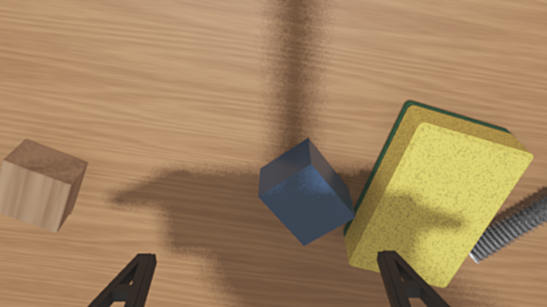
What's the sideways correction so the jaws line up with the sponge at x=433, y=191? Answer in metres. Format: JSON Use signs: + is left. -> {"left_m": -0.082}
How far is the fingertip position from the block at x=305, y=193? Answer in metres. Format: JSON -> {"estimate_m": 0.062}
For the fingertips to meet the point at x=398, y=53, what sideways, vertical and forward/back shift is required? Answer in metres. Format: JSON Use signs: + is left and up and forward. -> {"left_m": -0.065, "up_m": 0.050, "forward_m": 0.086}
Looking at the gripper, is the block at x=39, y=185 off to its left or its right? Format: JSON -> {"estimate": "left"}
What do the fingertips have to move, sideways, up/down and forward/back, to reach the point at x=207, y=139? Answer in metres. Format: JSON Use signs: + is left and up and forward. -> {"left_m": 0.032, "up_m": 0.003, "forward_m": 0.088}
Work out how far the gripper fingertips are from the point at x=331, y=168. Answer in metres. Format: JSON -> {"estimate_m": 0.090}
